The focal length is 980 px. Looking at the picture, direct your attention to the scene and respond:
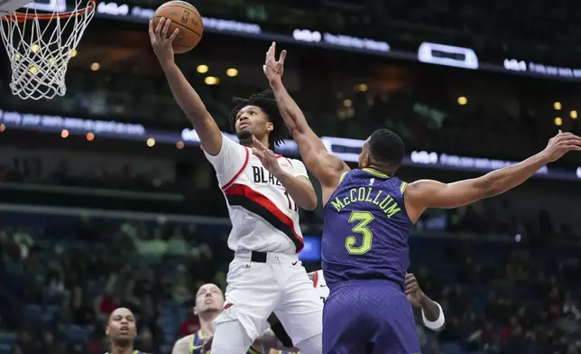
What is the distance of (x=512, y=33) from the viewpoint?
790 inches

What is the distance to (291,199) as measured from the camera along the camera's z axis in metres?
5.95

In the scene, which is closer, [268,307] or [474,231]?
[268,307]

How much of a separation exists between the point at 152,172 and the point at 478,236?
6.65m

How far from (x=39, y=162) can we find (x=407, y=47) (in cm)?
695

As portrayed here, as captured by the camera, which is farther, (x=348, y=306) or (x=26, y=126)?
(x=26, y=126)

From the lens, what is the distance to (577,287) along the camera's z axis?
19.8 meters

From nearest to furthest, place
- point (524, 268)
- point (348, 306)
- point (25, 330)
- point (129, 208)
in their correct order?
point (348, 306) < point (25, 330) < point (129, 208) < point (524, 268)

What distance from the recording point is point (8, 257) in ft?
49.6

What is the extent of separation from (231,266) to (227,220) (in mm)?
11496

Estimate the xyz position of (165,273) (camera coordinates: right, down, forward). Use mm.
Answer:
(-2032, 1562, 15922)

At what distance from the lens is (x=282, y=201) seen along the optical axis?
595 cm

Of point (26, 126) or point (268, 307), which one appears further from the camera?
point (26, 126)

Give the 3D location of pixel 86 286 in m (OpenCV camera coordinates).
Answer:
(-3.10, 1.66, 14.85)

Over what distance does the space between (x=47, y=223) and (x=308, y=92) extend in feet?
21.2

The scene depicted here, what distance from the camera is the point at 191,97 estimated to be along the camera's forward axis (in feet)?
17.9

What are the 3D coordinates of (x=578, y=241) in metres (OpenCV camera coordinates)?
(6.01, 1.35, 20.42)

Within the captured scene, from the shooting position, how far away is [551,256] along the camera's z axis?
65.6ft

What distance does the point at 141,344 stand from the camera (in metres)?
14.2

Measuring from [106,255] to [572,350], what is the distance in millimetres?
8465

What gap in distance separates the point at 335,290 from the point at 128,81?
1224cm

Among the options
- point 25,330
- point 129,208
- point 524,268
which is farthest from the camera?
point 524,268

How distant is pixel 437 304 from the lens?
22.1 ft
